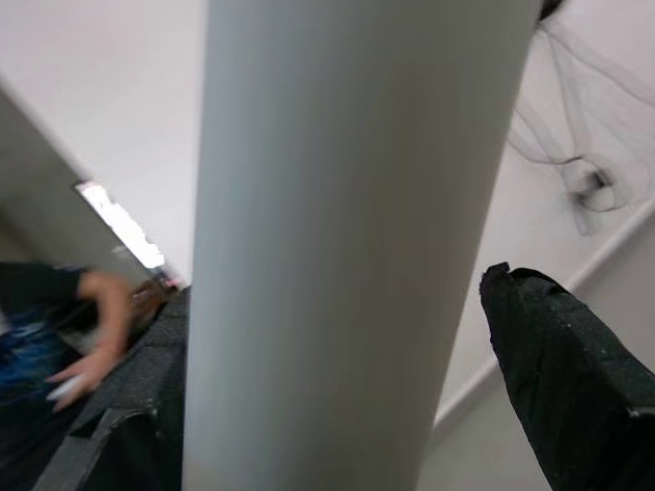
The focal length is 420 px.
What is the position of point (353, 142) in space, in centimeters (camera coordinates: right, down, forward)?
(0.2, -0.9, 3.5)

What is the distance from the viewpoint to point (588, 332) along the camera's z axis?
7.2cm

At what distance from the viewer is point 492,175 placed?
0.048 m

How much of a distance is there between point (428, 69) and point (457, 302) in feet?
0.092

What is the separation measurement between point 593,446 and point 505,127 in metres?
0.050

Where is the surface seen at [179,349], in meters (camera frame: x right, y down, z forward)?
(-0.024, 0.017, 0.069)

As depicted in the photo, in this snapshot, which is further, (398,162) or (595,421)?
(595,421)

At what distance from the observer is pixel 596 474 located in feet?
0.206

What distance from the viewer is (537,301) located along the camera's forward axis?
0.264 feet

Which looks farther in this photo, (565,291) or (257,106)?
(565,291)

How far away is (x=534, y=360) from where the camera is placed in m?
0.077

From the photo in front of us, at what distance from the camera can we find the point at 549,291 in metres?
0.084

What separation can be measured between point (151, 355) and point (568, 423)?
0.069 meters

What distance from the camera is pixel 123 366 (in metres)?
0.069

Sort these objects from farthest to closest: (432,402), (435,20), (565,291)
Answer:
(565,291) > (432,402) > (435,20)

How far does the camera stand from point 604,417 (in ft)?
0.204

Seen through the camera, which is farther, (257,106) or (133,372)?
(133,372)

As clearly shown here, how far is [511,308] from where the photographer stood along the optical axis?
85mm

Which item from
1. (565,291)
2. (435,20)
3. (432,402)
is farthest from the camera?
(565,291)

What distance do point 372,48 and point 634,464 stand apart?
0.222 feet

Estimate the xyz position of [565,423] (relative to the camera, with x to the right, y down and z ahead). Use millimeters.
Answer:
(39, 29, 69)

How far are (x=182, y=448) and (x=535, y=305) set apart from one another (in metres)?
0.066
